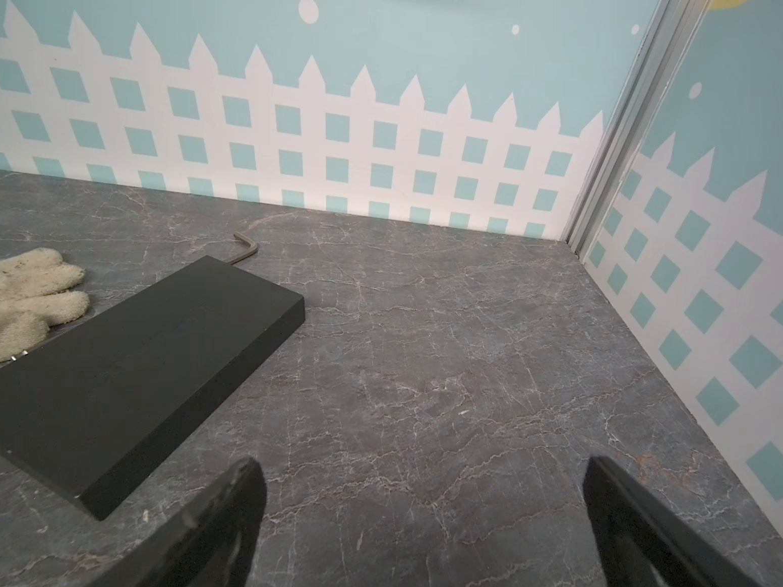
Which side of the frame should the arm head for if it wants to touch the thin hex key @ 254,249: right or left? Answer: left
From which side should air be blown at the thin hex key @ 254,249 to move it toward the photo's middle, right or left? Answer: left
